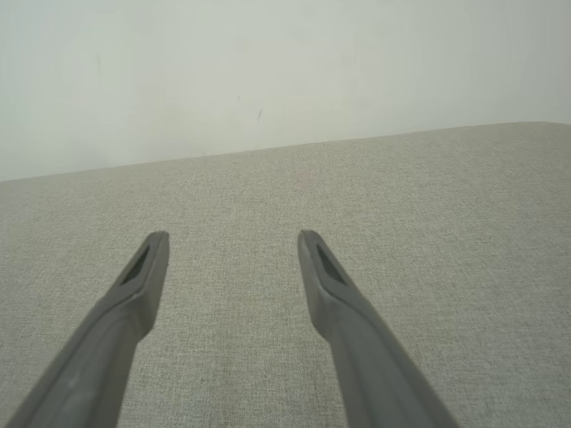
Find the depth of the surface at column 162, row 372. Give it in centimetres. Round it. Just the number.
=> 19
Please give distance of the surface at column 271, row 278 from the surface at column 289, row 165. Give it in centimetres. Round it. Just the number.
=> 18
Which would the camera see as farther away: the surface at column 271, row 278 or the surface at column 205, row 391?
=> surface at column 271, row 278
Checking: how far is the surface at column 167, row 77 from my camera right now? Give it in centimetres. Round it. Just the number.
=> 52
